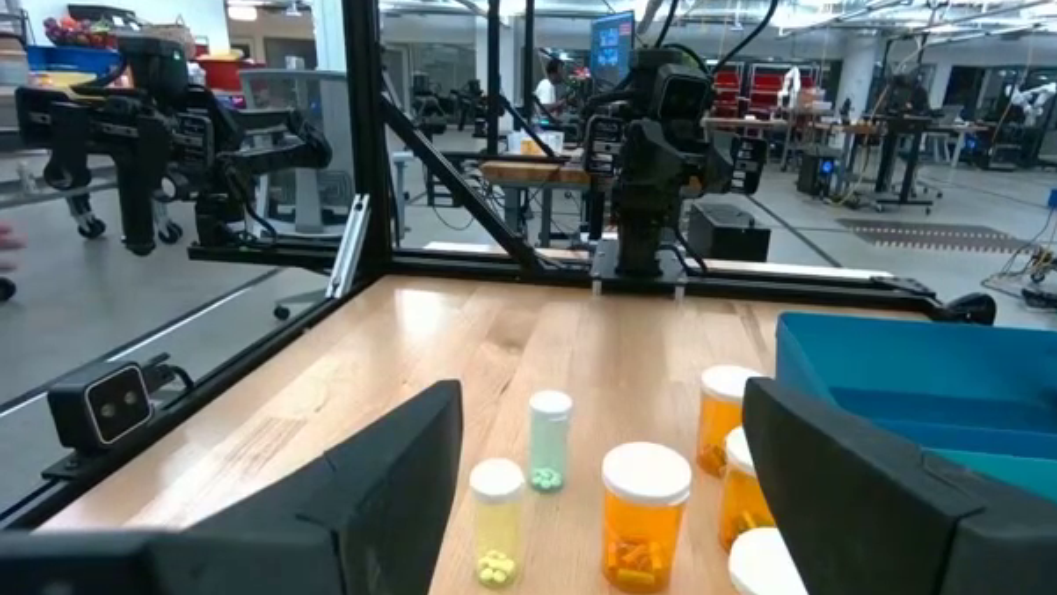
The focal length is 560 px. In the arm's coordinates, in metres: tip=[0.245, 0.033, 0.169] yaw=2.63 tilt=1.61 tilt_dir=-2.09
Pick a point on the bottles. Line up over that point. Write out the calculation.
Bottles: pixel (642, 511)
Where the gripper would land: below the image
Error right in the image ≈ 0.032 m
Error up in the image ≈ 0.127 m
Image right, in the arm's axes = (cos(yaw), sin(yaw)) = (cos(2.63), sin(2.63)) = (-0.872, 0.490)
Image up, in the arm's axes = (-sin(yaw), cos(yaw)) = (-0.490, -0.872)
Move = error right · image right + error up · image up = 0.032 · (-0.872, 0.490) + 0.127 · (-0.490, -0.872) = (-0.090, -0.095) m
New position = tip + move = (0.245, 0.033) + (-0.090, -0.095) = (0.155, -0.062) m
Distance to move = √((-0.090)² + (-0.095)²) = 0.131 m
Lined up already (within 0.02 m)? 0.131 ≥ 0.02, so no
